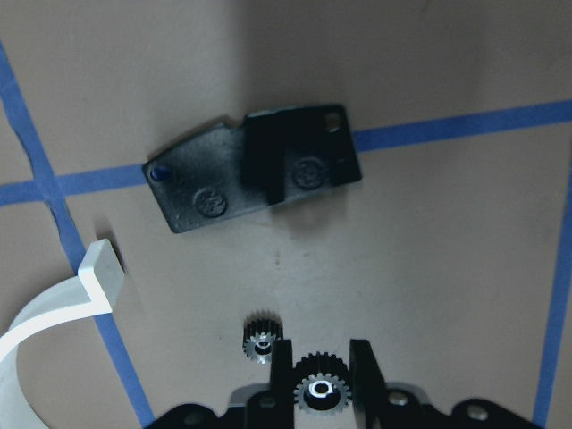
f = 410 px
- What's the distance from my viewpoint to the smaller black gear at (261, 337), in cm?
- 20.6 cm
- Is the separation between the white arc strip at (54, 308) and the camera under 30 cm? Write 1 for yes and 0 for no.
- 1
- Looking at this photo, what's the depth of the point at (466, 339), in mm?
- 233 mm
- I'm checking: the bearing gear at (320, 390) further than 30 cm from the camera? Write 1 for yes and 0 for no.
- 0
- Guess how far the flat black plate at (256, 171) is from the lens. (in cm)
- 17.1 cm
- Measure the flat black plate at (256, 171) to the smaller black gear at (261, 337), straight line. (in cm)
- 8.6 cm
